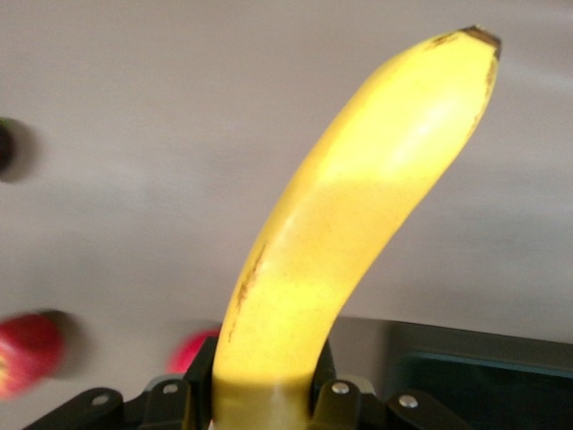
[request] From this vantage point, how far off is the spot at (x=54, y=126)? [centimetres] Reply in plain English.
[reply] Relative to the camera, the spot at (x=54, y=126) sits at a depth of 37.4 cm.
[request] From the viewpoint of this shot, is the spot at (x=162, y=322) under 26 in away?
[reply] yes
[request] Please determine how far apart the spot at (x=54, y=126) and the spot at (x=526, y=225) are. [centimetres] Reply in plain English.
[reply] A string stretched from the spot at (x=54, y=126) to the spot at (x=526, y=225) would measure 45.6 cm.
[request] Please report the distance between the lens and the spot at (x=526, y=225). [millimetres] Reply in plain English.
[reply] The spot at (x=526, y=225) has a depth from the camera of 341 mm.
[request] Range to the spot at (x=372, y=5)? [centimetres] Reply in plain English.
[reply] Looking through the camera, the spot at (x=372, y=5) is about 34.6 cm away.
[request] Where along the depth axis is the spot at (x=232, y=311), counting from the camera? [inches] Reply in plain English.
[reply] Relative to the camera, the spot at (x=232, y=311) sits at a depth of 4.5 in.
